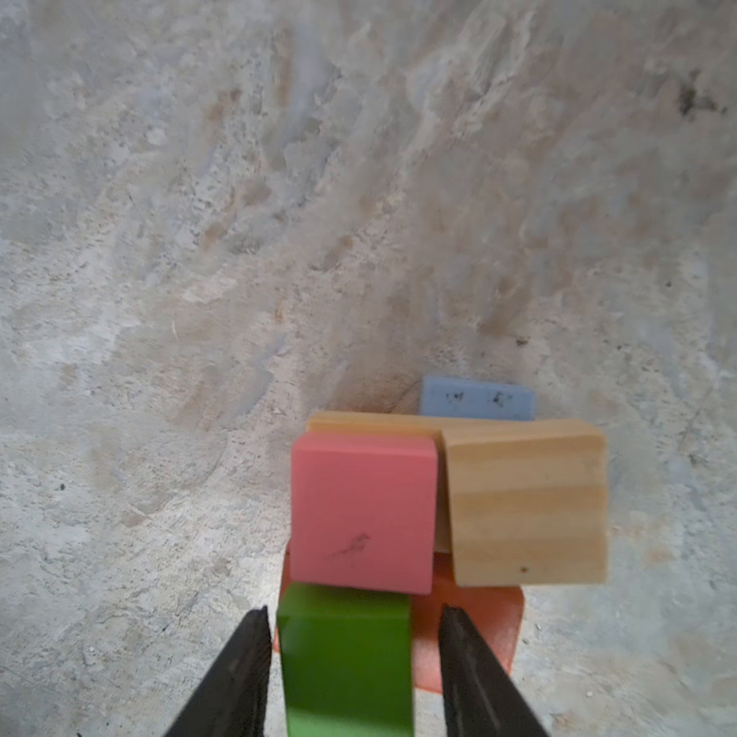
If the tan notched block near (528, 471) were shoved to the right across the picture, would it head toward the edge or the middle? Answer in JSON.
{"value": "the edge"}
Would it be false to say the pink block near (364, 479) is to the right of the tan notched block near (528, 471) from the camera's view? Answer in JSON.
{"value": "yes"}
